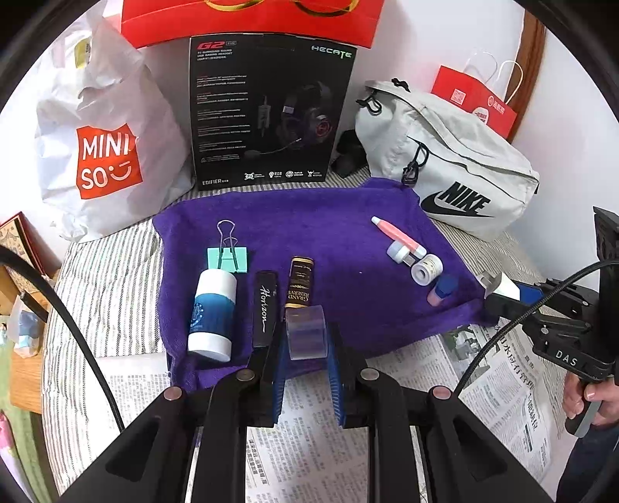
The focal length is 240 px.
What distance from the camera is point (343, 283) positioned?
9.91 inches

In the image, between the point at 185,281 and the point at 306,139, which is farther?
the point at 306,139

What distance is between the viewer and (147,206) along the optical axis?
252 mm

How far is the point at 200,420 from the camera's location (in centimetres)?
6.1

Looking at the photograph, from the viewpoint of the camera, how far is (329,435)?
0.16 meters

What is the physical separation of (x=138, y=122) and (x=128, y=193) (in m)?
0.09

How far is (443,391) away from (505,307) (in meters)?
0.15

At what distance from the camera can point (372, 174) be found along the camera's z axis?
0.39 meters

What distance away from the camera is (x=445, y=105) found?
0.26 m

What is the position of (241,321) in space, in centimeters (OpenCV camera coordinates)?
(-5.8, 4.8, 20.7)

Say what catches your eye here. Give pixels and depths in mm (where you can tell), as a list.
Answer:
- black headset box [271,112]: 262 mm
- small clear tape roll [306,332]
- white shopping bag [105,136]
- dark gold-lettered box [300,284]: 231 mm
- green binder clip [227,257]: 232 mm
- purple towel [329,232]: 297 mm

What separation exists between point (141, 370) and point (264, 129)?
1.043ft

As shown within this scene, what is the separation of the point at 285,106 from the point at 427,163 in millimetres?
216

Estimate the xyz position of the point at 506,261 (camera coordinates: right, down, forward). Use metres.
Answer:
(0.398, -0.014, 0.345)

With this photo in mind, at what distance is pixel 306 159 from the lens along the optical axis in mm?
340

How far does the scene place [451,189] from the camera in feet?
1.00

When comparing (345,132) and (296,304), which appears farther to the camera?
(345,132)

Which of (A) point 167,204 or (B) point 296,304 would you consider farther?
(A) point 167,204
